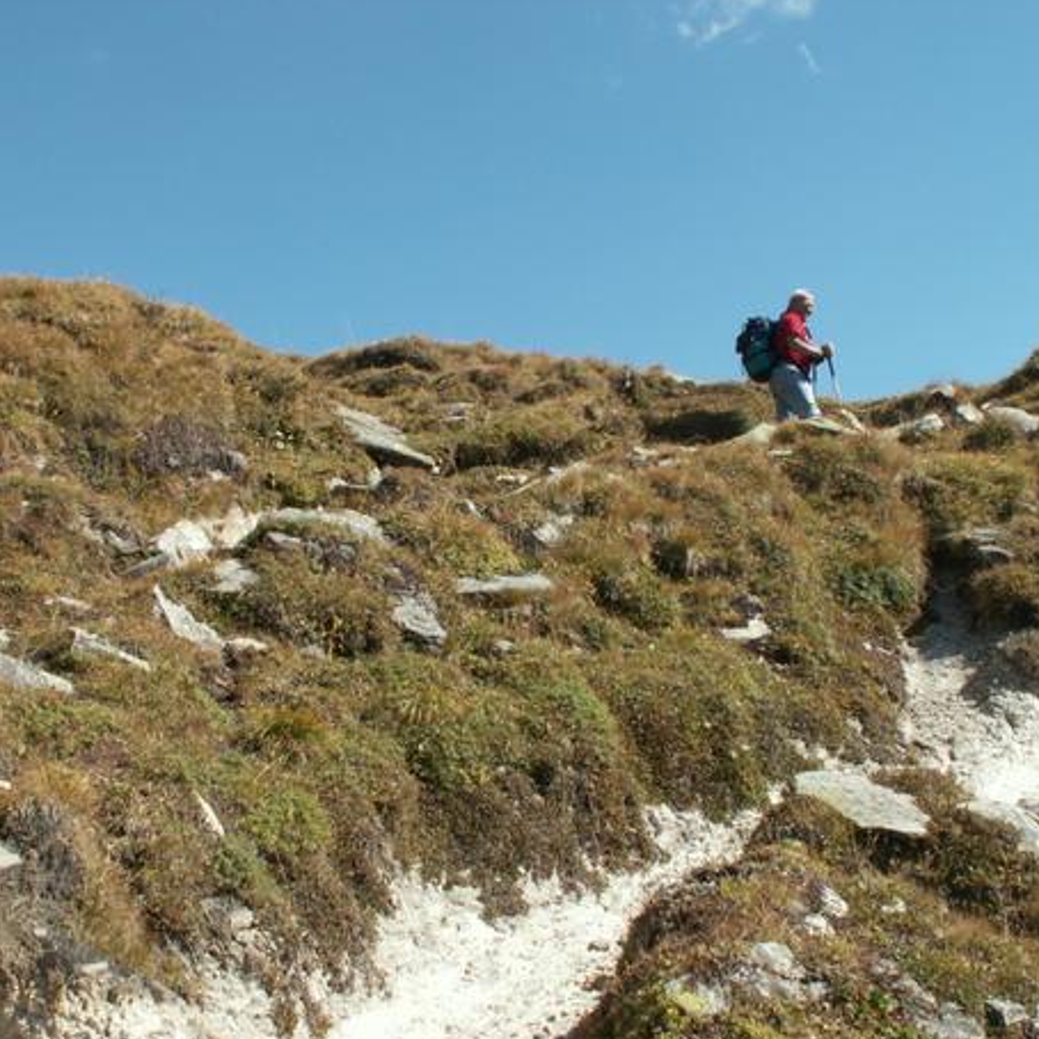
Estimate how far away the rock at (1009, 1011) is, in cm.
1020.3
